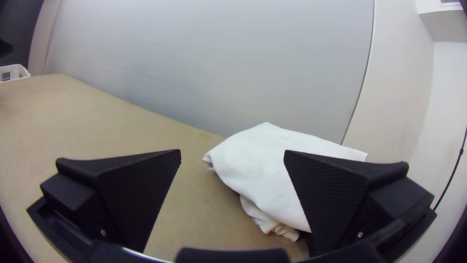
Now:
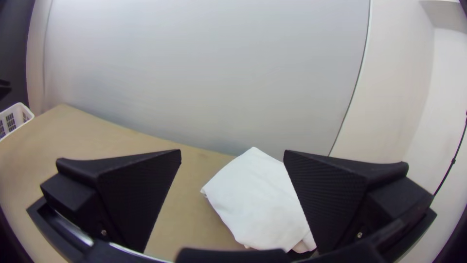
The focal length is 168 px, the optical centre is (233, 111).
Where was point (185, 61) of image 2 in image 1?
[197, 36]
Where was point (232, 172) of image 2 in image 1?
[245, 136]
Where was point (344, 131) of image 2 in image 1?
[353, 128]
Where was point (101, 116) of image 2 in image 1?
[98, 91]
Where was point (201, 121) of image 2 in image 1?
[206, 101]
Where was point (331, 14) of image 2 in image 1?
[338, 10]
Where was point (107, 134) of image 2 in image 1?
[101, 102]
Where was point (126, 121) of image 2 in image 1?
[124, 97]
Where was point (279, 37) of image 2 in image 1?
[292, 24]
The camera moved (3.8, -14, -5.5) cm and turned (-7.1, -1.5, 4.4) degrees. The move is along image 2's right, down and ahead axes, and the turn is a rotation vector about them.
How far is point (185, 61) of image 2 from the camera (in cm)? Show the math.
Same point in image 1: (197, 36)
Lens distortion: too large to triangulate
Depth ≈ 56.8 cm
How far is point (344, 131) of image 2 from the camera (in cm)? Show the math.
Same point in image 1: (353, 128)
Lens distortion: too large to triangulate
Depth ≈ 66.7 cm
